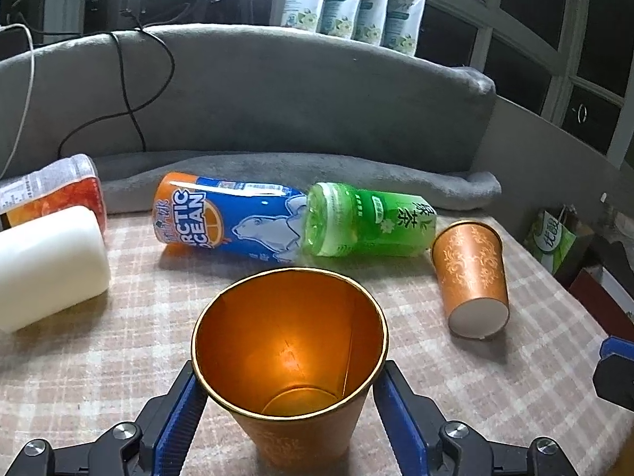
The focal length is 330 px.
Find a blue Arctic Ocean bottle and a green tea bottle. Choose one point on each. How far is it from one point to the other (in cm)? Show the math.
Blue Arctic Ocean bottle: at (228, 223), depth ~ 24.3 cm
Green tea bottle: at (372, 221), depth ~ 26.4 cm
Difference in the image plane ~ 11.5 cm
Depth difference = 26.4 - 24.3 = 2.1 cm
Distance = sqrt(difference in the image plane**2 + depth difference**2) = sqrt(11.5**2 + 2.1**2) = 11.7 cm
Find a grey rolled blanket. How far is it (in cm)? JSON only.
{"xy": [298, 170], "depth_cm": 34.7}
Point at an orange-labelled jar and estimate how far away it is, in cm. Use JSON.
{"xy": [50, 191], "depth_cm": 20.4}
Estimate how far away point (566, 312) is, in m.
0.277
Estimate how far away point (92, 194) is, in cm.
22.8
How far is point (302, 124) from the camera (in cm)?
35.0
